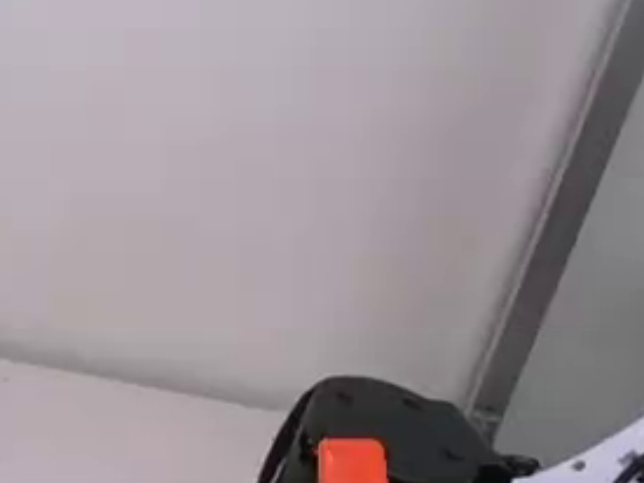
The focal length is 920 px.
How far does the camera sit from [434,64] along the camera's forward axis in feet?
2.947

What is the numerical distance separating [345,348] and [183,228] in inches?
8.93

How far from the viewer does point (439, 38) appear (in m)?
0.888

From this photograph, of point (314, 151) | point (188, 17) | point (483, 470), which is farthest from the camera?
point (314, 151)

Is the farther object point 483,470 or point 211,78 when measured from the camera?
point 211,78

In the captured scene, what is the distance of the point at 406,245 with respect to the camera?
0.978 m

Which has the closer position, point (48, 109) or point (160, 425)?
point (48, 109)

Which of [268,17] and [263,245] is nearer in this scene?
[268,17]

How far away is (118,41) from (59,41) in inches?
2.15

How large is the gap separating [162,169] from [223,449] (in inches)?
11.68

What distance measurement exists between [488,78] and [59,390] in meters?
0.551

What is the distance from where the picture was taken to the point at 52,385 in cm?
98.0

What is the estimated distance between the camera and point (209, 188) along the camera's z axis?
940 millimetres

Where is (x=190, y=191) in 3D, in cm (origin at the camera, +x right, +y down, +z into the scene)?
(-13.4, -5.1, 93.9)

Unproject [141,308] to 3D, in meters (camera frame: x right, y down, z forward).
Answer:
(-0.195, 0.073, 0.991)

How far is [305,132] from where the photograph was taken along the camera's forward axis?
0.921 meters

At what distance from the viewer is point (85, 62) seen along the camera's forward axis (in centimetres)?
87.8

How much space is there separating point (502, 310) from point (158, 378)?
0.390 m

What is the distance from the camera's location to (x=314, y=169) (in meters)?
0.937

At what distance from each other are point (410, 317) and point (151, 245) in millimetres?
294

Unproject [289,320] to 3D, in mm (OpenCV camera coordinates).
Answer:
(-36, 87, 1007)

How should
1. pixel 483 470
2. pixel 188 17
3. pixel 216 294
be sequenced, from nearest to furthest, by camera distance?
pixel 483 470
pixel 188 17
pixel 216 294

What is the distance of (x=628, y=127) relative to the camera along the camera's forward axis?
2.981 feet
